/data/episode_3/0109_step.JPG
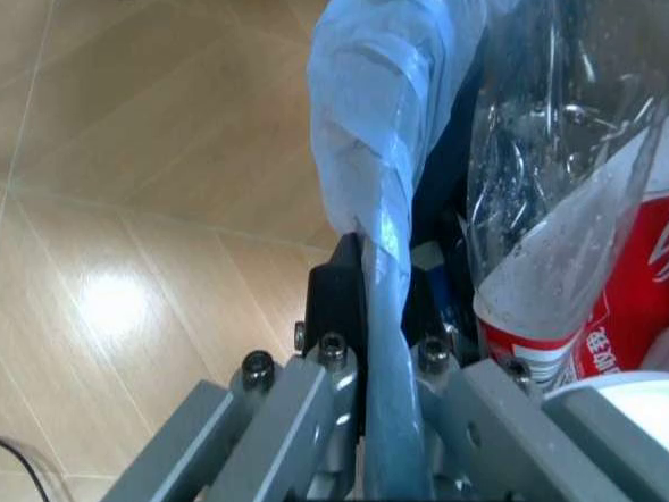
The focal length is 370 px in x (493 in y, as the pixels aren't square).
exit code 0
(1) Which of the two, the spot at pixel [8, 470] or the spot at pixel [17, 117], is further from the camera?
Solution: The spot at pixel [17, 117]
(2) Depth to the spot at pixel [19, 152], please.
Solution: 29.9 inches
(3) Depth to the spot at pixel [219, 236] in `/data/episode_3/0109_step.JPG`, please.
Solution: 33.1 inches
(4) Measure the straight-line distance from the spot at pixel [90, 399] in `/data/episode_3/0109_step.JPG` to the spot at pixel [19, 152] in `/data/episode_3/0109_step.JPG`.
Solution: 16.0 inches
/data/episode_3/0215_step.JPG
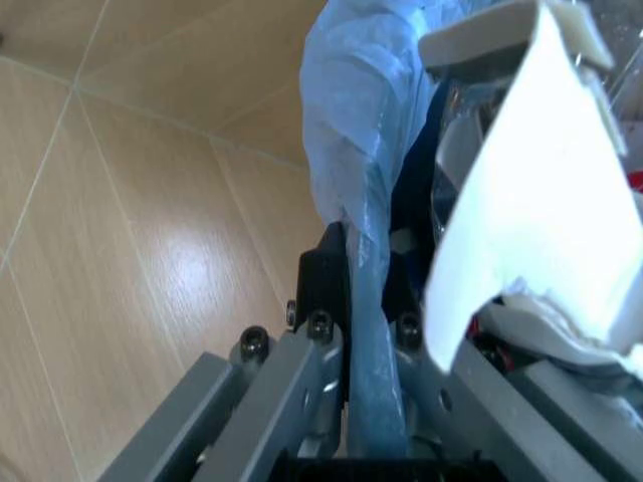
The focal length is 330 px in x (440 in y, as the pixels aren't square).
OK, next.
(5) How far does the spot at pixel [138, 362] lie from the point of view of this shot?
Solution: 16.6 inches
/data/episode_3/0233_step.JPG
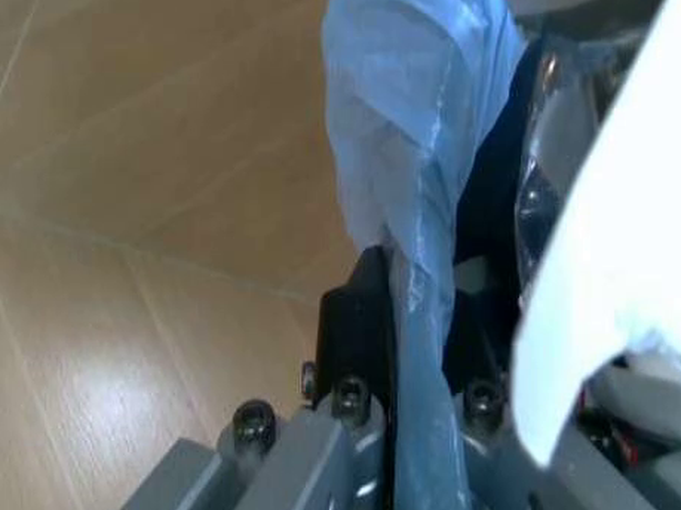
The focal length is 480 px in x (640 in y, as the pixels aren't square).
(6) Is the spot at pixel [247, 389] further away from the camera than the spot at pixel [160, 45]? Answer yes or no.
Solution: No
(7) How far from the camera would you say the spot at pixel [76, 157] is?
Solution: 25.3 inches
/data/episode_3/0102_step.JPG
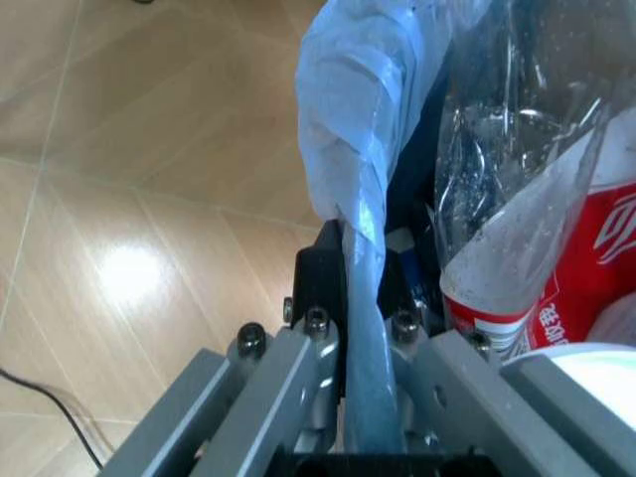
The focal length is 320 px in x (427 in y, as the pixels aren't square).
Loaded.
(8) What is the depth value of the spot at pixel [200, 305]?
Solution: 31.4 inches
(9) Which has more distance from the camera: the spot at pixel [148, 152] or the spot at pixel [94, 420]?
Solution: The spot at pixel [148, 152]
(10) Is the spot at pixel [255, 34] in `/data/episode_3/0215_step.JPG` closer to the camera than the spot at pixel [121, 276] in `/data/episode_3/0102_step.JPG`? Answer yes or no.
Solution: Yes
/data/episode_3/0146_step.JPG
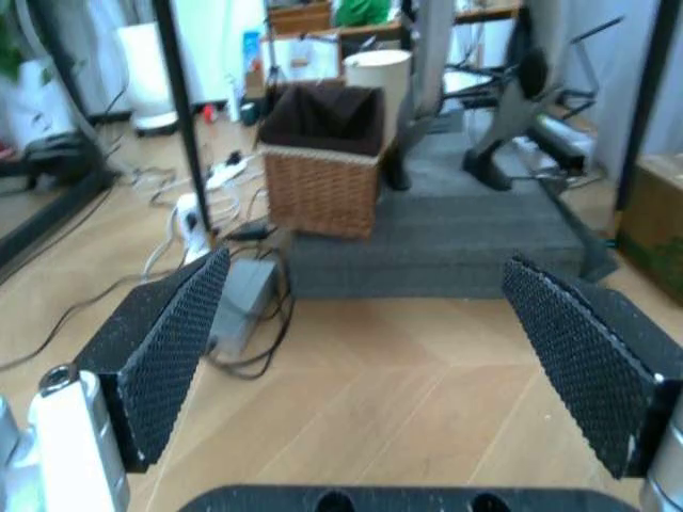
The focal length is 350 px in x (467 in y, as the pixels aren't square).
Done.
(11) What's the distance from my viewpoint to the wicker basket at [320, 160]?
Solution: 35.7 inches
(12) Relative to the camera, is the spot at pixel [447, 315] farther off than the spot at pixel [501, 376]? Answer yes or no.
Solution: Yes
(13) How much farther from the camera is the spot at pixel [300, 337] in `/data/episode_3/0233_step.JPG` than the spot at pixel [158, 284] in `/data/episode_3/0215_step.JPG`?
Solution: 7.3 inches
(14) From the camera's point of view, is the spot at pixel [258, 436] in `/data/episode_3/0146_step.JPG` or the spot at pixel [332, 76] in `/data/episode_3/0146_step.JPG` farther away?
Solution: The spot at pixel [332, 76] in `/data/episode_3/0146_step.JPG`
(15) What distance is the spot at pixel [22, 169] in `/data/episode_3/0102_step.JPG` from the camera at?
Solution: 29.3 inches
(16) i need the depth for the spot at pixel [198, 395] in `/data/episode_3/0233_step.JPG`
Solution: 23.1 inches
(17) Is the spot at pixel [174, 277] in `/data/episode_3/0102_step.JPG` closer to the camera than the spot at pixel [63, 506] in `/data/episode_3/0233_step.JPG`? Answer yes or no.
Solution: No
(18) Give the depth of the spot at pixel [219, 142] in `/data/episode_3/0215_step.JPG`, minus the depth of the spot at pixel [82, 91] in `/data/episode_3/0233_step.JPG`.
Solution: -7.0 inches
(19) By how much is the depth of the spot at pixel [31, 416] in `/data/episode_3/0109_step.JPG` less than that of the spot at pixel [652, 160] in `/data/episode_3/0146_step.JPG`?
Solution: 10.9 inches
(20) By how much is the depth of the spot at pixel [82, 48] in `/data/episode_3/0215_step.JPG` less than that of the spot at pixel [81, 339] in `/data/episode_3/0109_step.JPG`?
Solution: 9.6 inches
